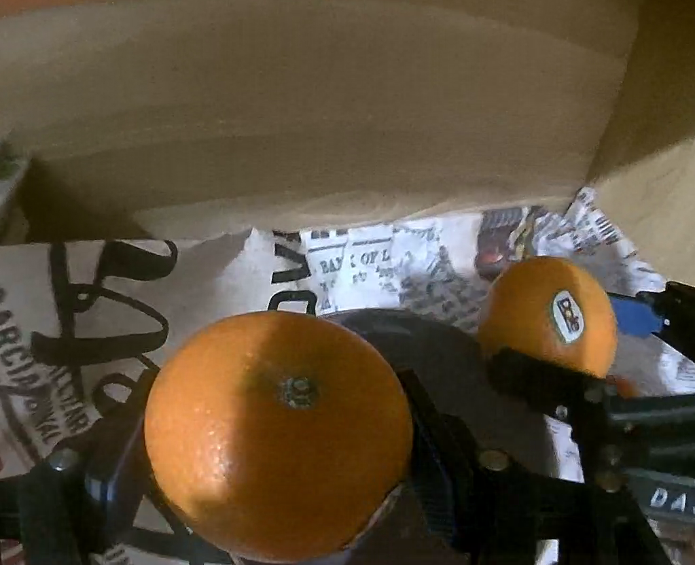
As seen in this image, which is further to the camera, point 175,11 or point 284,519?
point 175,11

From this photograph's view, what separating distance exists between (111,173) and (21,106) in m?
0.070

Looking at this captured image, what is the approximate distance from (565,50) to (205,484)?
378 millimetres

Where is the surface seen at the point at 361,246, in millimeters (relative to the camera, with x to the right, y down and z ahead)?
(11, -28, 321)

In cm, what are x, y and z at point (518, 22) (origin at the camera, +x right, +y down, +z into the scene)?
(13.5, -18.6, 24.5)

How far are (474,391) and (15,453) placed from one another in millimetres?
262

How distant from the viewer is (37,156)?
0.588ft

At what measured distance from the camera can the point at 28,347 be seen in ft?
0.427

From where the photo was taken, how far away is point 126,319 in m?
0.180

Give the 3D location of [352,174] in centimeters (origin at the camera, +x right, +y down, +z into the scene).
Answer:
(0.4, -7.5, 28.6)

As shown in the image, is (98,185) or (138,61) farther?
(98,185)

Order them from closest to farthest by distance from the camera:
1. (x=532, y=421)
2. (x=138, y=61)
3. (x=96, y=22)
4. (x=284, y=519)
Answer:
(x=284, y=519), (x=96, y=22), (x=138, y=61), (x=532, y=421)

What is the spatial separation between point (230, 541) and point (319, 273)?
237 mm

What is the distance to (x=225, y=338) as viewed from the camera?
0.092m

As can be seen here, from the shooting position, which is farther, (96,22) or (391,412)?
(96,22)

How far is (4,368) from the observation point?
0.410 feet

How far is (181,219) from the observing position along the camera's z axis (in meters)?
0.253

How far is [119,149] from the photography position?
0.203 m

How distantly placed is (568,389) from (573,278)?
4.8cm

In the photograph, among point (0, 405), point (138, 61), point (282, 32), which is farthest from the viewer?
point (282, 32)

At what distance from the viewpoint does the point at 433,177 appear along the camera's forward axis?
12.55 inches

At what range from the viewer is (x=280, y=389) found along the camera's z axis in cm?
8.4

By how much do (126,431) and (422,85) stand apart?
26.4 cm
